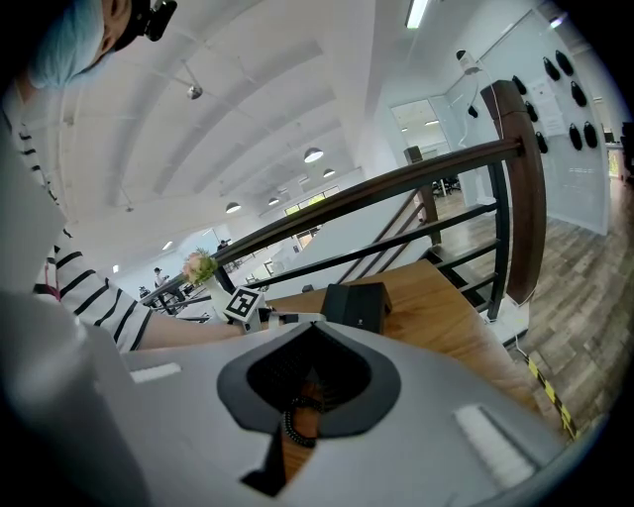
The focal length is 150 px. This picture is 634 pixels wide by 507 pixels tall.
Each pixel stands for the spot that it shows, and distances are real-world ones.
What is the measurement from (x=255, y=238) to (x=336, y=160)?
5395 mm

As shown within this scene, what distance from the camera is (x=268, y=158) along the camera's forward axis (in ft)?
14.545

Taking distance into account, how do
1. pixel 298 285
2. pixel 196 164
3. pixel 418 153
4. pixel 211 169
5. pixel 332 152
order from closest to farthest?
1. pixel 418 153
2. pixel 298 285
3. pixel 196 164
4. pixel 211 169
5. pixel 332 152

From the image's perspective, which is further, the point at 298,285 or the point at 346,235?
the point at 298,285

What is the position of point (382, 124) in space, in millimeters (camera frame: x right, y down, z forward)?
(1318, -2443, 2269)

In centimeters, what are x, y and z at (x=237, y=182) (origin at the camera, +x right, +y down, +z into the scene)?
(-290.1, -249.4, 495.9)

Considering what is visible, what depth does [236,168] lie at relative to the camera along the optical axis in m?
4.232

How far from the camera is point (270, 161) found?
4605mm

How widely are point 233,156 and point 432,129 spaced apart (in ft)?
17.616

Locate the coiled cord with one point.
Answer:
(294, 419)

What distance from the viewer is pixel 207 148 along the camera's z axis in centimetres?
288.7

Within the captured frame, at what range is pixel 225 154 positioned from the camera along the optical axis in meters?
3.440

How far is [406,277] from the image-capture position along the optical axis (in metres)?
0.427

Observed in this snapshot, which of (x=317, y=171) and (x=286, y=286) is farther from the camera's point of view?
(x=317, y=171)

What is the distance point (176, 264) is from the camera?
4389mm

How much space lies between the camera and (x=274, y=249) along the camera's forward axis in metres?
5.521

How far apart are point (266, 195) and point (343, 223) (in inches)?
182.66

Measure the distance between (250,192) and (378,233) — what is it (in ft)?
17.745
